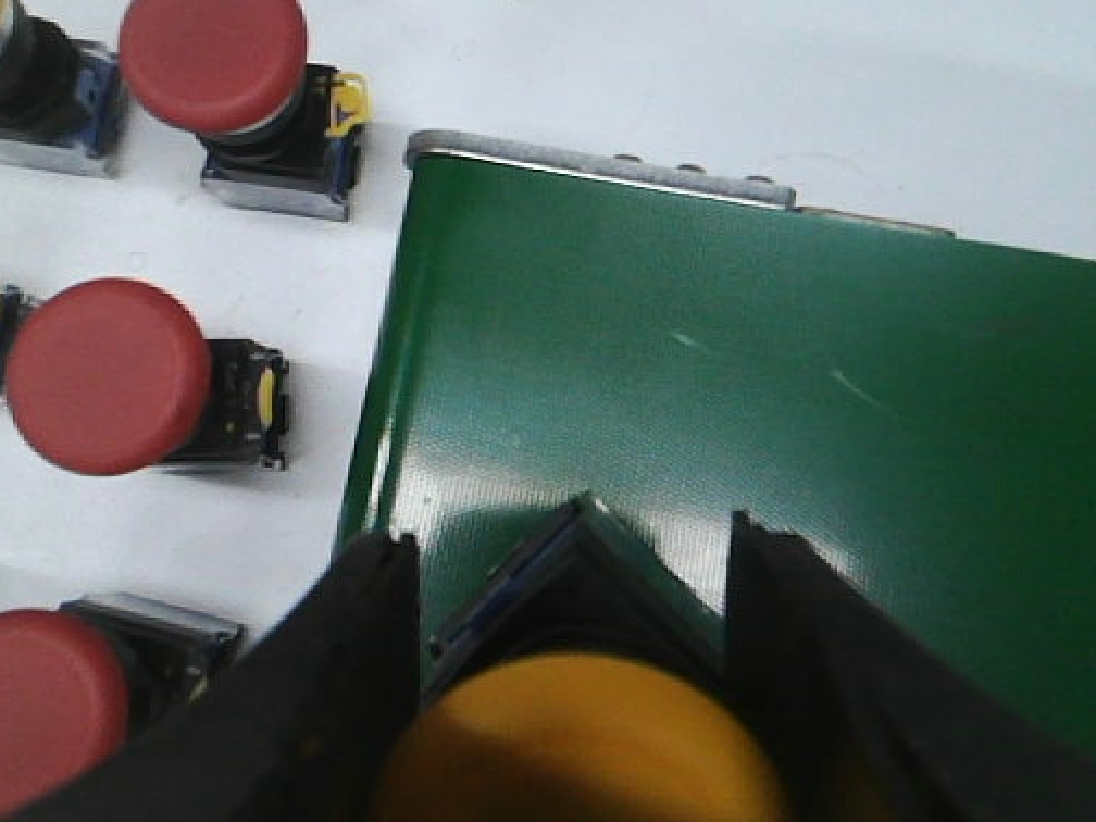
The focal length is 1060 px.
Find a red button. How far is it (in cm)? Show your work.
Location: (212, 40)
Edges: (120, 45), (305, 45)
Apparent size = 305 - 120 = 185 px
Real size ≈ 3.7 cm
Distance from the camera = focal length × real size / apparent size = 1060 × 3.7 / 185 = 21.2 cm
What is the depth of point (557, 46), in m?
0.297
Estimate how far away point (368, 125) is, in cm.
29.2
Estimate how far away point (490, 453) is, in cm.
20.8
